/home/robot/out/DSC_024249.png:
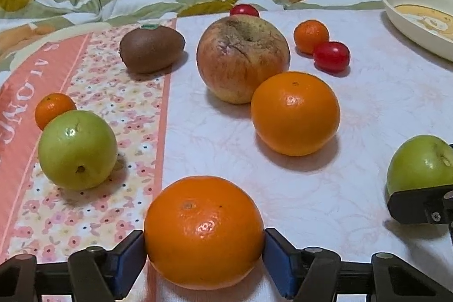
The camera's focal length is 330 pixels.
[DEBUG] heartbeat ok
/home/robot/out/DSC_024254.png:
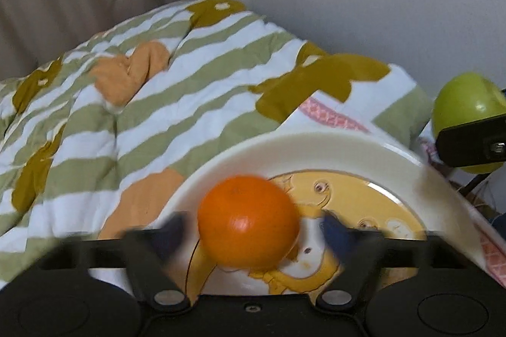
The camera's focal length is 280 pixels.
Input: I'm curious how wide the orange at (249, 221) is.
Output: 5.5 centimetres
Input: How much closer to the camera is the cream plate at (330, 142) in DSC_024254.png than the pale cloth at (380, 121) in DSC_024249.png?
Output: 3.8 centimetres
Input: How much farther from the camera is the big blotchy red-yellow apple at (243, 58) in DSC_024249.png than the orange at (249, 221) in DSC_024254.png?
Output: 7.9 centimetres
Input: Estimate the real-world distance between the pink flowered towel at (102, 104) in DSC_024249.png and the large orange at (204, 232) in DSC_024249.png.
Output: 19.2 centimetres
